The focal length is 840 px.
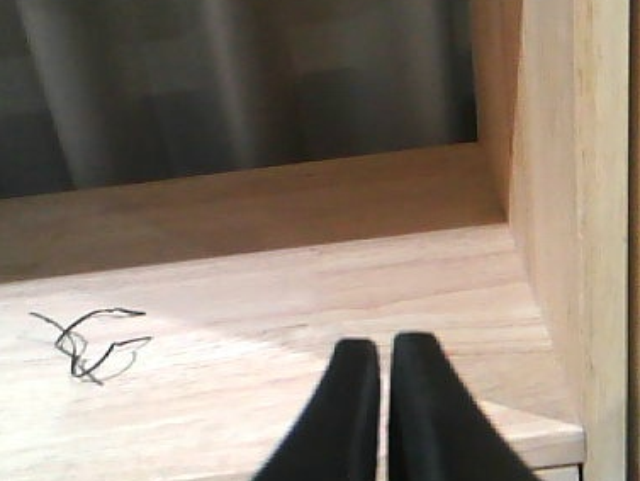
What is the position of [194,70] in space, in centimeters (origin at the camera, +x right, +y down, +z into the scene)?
(-9.8, -13.3, 65.8)

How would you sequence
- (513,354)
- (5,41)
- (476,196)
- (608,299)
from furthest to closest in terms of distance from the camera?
(5,41), (476,196), (513,354), (608,299)

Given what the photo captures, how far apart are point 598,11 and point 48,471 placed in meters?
0.285

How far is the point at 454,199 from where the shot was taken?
52.5 centimetres

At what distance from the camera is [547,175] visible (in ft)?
1.116

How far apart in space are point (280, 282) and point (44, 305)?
0.439 feet

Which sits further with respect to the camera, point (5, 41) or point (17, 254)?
point (5, 41)

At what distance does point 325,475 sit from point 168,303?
0.398m

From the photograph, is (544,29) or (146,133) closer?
(544,29)

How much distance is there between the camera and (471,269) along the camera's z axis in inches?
17.77

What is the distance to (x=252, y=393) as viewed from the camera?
39.2 cm

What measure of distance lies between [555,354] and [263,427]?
0.133 metres

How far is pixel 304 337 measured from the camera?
1.383ft

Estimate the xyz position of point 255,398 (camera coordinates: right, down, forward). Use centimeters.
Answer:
(-2.9, 7.1, 38.8)

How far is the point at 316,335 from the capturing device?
0.421 m

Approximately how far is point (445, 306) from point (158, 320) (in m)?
0.152

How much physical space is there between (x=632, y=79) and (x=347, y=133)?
41.3cm

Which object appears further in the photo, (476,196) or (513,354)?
(476,196)

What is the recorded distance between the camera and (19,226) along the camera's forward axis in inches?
23.27

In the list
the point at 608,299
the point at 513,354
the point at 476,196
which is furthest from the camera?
the point at 476,196

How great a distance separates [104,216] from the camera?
583 millimetres

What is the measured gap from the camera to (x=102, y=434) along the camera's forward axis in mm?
385

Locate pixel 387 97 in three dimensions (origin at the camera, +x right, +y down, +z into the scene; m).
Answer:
(0.054, -0.114, 0.663)
